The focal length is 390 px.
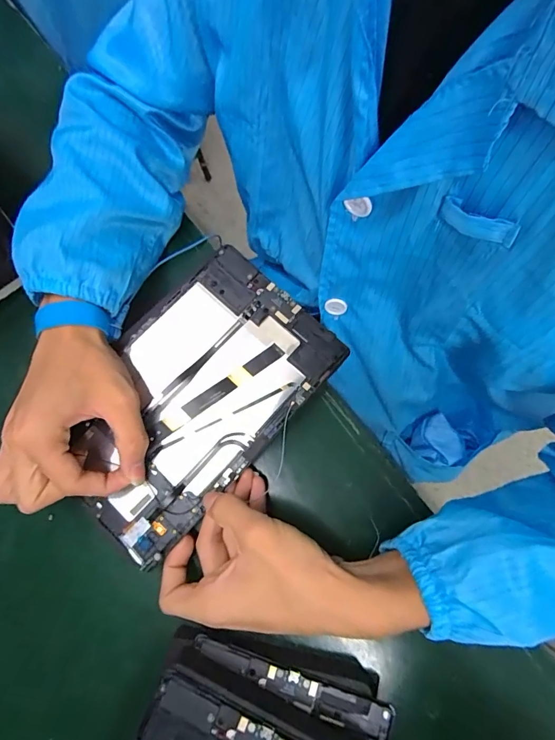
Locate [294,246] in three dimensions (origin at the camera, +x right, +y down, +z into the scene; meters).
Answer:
(0.016, -0.116, 0.366)

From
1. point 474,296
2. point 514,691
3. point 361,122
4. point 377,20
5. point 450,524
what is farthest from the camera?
point 514,691

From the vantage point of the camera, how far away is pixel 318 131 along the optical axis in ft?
0.798

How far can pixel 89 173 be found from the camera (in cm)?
31.7

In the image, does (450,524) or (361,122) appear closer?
(361,122)

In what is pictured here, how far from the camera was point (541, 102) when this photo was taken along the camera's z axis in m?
0.143

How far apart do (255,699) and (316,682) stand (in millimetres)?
45

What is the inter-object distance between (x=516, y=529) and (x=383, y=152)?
0.233 m

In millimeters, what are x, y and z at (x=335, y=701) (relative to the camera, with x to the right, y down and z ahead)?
(41, 235, 277)

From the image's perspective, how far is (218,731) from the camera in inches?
9.81

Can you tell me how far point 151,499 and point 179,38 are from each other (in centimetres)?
35.2

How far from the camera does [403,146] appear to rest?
0.197 metres

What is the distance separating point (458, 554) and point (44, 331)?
1.084 ft

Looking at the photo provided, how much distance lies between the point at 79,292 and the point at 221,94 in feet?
0.601

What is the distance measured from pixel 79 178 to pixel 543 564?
418 millimetres

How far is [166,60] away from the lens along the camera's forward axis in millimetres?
301

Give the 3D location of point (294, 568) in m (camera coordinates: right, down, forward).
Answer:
(0.011, 0.127, 0.250)

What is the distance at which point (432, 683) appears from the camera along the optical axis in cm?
32.7

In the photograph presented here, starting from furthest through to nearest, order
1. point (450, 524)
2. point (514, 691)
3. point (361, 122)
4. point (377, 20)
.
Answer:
point (514, 691), point (450, 524), point (361, 122), point (377, 20)

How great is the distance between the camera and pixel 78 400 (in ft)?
0.917

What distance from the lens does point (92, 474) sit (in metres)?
0.288

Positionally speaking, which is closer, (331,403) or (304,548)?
(304,548)

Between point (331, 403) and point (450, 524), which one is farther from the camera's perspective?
point (331, 403)
